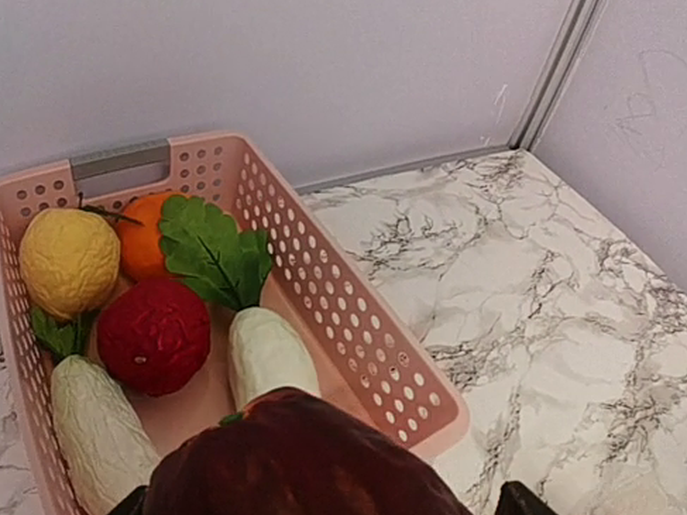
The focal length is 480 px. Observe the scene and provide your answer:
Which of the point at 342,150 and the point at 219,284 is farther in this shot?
the point at 342,150

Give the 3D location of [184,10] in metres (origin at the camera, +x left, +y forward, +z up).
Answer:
(0.114, 0.301, 0.180)

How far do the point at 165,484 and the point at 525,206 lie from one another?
0.569 m

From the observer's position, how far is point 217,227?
0.321m

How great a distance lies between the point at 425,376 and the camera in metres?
0.259

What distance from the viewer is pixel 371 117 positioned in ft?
1.646

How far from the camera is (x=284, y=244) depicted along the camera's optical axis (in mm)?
361

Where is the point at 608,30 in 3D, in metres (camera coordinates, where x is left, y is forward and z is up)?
(-0.384, 0.562, 0.327)

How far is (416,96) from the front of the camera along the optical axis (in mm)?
522

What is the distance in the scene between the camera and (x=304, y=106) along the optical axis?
1.431ft

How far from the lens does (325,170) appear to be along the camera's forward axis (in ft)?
1.686

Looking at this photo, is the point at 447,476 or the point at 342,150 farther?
the point at 342,150

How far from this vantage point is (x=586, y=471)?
31.7 centimetres

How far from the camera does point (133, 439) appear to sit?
0.219 meters

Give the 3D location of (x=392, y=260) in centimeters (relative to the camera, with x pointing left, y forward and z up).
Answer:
(-4.5, 43.8, -0.3)

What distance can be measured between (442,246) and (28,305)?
37.4 cm

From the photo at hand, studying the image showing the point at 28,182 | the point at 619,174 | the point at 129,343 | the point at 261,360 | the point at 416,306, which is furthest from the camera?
the point at 619,174

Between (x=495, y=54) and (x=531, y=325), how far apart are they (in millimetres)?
347

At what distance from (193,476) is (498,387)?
0.330m

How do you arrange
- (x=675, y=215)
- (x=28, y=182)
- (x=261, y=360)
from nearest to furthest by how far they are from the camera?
(x=261, y=360) < (x=28, y=182) < (x=675, y=215)

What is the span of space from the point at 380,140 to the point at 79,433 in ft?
1.436

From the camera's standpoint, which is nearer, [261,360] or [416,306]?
[261,360]

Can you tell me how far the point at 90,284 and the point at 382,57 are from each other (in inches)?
13.57
